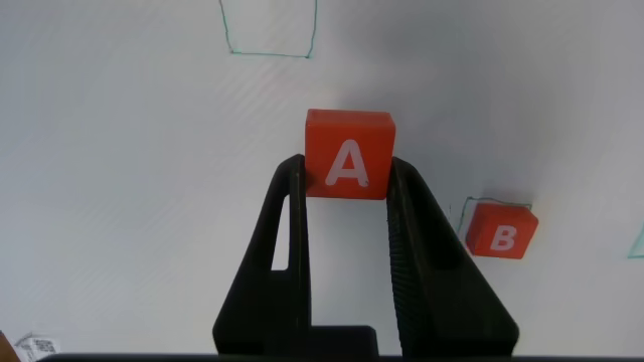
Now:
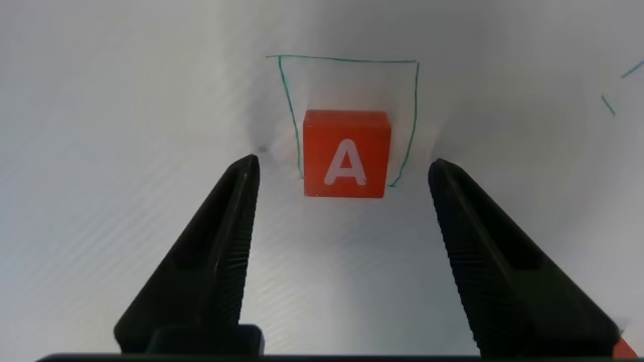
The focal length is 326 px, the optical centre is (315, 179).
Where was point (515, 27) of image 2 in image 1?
out of view
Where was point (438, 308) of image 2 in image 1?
hidden
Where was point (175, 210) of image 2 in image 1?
[132, 90]
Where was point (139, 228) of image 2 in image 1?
[103, 110]
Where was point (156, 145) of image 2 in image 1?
[111, 25]
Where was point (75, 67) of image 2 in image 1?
out of view
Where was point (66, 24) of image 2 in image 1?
out of view
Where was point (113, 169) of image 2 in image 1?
[78, 51]
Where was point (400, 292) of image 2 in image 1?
hidden
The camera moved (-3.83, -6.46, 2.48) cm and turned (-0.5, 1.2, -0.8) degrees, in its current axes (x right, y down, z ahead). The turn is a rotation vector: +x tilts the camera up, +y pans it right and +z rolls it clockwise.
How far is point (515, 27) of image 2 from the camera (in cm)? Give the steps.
In image 1: out of view, so can't triangulate
Depth by eye ≈ 10.5 cm
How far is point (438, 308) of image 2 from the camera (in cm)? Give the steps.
In image 1: hidden, so can't triangulate
Depth by eye ≈ 16.8 cm
